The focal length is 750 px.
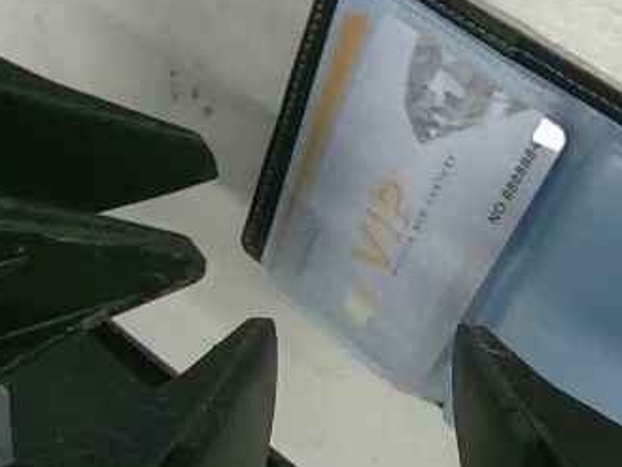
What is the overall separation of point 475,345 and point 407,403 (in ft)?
0.342

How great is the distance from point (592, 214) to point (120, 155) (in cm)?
11.6

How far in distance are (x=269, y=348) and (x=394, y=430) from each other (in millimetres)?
108

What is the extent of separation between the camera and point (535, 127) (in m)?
0.157

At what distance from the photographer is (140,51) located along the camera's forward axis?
25.8 centimetres

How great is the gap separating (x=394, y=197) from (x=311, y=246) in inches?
1.37

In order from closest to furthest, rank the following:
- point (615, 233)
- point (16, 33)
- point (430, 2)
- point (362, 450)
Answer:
point (615, 233) → point (430, 2) → point (362, 450) → point (16, 33)

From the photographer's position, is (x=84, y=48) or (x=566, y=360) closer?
(x=566, y=360)

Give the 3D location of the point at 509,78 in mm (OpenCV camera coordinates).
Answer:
(43, -33, 158)

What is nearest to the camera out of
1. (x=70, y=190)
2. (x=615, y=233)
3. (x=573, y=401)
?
(x=573, y=401)

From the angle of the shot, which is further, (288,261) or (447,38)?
(288,261)

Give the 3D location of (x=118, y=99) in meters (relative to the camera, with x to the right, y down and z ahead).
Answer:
(-0.069, -0.048, 0.275)

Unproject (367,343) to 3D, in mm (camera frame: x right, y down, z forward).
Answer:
(16, 31, 207)

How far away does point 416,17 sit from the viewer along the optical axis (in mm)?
175

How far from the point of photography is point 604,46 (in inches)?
6.03

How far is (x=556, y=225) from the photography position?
160mm

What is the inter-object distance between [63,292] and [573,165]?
11.7 cm

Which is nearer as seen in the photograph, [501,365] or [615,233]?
[501,365]

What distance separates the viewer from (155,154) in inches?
7.62

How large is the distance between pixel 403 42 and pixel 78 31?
5.89 inches

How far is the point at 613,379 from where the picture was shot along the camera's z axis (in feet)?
0.531

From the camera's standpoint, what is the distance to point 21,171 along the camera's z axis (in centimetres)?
19.7

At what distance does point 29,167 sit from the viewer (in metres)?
0.196
